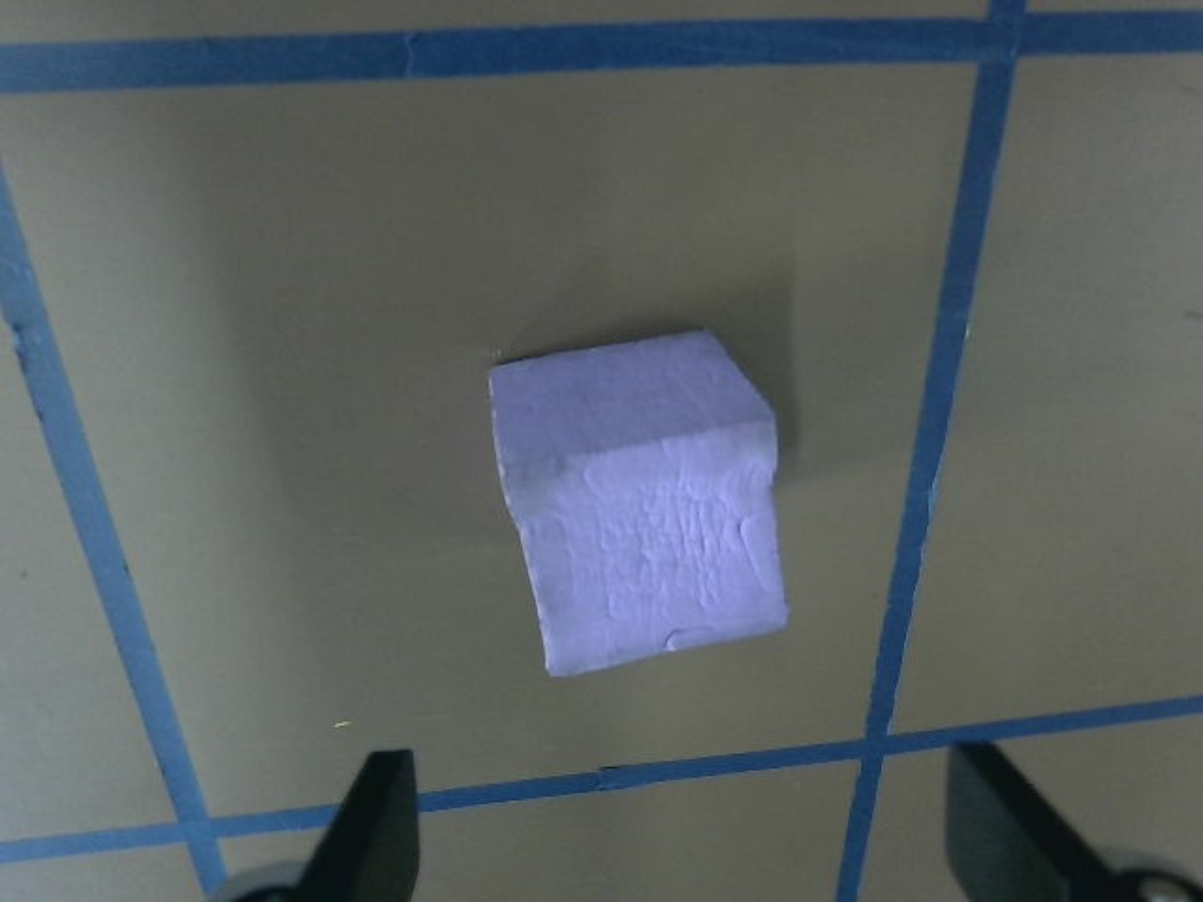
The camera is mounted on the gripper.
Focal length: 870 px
1. Estimate the physical length of the block at column 636, row 450 from the picture.
1: 159 millimetres
2: 80 millimetres
2
2. What width must the gripper clear to close on the block at column 636, row 450?
1: 580 millimetres
2: 267 millimetres
3: 123 millimetres
4: 57 millimetres
4
